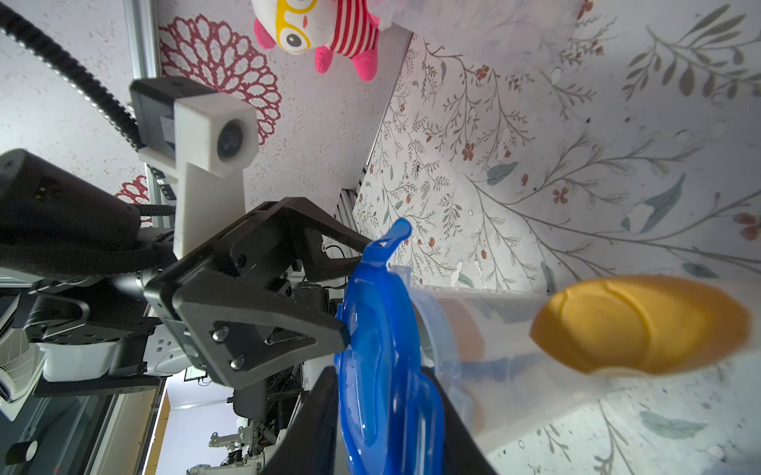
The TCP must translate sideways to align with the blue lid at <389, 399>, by 0.4 cm to the right.
